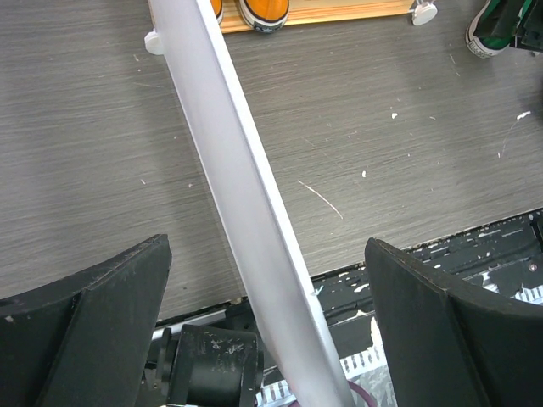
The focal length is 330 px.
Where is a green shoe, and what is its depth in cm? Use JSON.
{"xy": [489, 47], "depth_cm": 51.8}
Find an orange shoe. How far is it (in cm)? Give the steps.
Pixel: (265, 16)
Edges: (243, 16), (287, 16)
Apparent size = 287 - 243 = 44 px
True size ≈ 5.8 cm
Distance = focal length * true size / apparent size = 330 * 5.8 / 44 = 43.5 cm
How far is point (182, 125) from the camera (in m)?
0.43
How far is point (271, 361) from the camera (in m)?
0.40
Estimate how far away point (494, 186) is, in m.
0.51
